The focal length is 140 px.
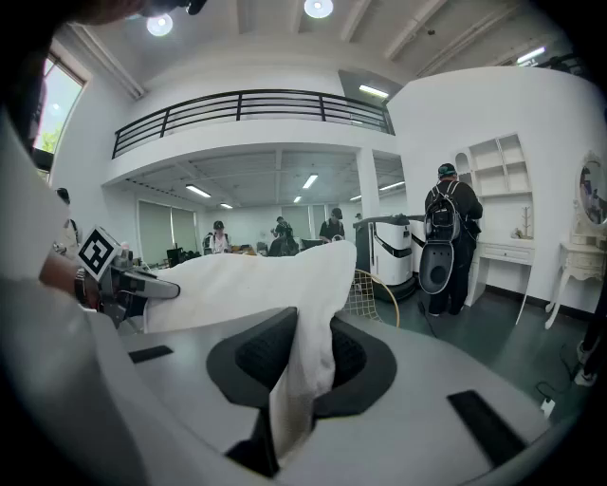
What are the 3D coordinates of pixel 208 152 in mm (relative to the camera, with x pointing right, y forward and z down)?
(-1542, 1821, -1394)

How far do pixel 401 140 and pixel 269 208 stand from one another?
16.414 ft

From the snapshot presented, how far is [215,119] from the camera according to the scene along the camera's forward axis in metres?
1.849

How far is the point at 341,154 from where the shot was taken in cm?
289.6

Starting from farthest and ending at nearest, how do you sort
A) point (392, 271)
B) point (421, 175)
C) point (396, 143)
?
1. point (396, 143)
2. point (421, 175)
3. point (392, 271)

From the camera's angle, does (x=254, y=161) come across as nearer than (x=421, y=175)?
No

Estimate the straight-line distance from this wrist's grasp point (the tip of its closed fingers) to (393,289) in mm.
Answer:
1850

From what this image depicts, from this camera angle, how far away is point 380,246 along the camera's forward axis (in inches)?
64.26

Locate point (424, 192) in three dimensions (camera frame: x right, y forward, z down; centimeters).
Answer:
(201.0, 194.9, -80.5)

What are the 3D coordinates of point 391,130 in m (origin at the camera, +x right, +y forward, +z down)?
(1.885, 2.416, -2.399)

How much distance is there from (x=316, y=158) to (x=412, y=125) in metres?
2.092

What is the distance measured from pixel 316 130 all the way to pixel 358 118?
3.863ft

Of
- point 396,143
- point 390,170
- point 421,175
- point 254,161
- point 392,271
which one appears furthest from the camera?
point 390,170

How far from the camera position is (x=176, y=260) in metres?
3.762

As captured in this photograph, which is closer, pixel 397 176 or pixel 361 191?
pixel 361 191

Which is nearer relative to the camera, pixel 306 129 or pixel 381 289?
pixel 381 289

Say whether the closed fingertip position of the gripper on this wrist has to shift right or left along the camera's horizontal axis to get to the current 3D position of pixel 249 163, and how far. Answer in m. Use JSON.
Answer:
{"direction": "left", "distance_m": 1.265}

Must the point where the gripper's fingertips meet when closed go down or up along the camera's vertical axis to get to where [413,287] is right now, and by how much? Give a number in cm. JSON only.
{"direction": "down", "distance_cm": 58.8}

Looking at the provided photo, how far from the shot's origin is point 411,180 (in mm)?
2196

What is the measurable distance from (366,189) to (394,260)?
1368 millimetres

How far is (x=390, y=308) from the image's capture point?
143.2 cm

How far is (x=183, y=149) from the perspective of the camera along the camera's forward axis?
163.1cm

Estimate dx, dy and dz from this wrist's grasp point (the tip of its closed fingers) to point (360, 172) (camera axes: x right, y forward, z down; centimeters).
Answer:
(101.7, 226.6, -128.1)

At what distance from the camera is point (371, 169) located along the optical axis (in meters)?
2.256

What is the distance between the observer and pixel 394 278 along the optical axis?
5.063 feet

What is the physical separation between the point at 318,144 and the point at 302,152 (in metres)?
0.779

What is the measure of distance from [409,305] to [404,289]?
0.208 meters
